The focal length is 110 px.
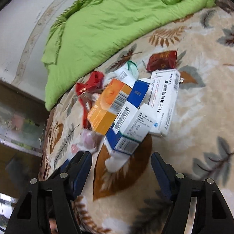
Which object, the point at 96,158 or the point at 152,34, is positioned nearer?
the point at 96,158

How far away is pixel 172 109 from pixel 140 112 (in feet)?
0.196

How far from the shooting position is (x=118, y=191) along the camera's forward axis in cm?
15.2

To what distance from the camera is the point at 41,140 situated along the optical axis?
856 mm

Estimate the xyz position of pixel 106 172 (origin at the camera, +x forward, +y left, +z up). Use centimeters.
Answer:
(18.6, 2.0, -10.2)

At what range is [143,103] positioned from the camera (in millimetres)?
146

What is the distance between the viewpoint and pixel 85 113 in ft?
0.762

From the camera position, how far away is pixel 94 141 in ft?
0.713

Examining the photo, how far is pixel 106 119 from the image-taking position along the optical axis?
20.0cm

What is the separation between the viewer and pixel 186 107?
5.57 inches

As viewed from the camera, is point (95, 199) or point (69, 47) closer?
point (95, 199)

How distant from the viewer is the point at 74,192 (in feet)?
0.195

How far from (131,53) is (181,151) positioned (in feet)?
1.064

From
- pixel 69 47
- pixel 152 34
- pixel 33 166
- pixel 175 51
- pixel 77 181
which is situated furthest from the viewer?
pixel 33 166

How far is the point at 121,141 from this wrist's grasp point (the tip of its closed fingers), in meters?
0.027

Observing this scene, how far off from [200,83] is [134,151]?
0.514ft

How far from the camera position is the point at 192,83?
147 millimetres

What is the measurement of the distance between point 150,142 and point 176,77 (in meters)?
0.110

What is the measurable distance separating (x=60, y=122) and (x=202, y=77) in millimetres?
517

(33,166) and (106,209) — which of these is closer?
(106,209)

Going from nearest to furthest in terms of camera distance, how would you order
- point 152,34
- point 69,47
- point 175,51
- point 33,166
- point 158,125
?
1. point 158,125
2. point 175,51
3. point 152,34
4. point 69,47
5. point 33,166

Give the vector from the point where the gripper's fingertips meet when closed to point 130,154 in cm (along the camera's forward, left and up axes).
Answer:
(3.8, -1.6, -1.3)

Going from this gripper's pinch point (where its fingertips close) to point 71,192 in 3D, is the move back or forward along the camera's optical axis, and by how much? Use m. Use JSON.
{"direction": "back", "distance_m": 0.069}

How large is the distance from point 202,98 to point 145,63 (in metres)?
0.169

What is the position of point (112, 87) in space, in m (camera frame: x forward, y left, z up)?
(0.202, 0.008, 0.054)

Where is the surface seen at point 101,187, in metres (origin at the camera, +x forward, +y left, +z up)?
(0.177, 0.030, -0.131)

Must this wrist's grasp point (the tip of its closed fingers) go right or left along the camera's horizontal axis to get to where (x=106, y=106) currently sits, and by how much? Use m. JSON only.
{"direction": "left", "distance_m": 0.025}
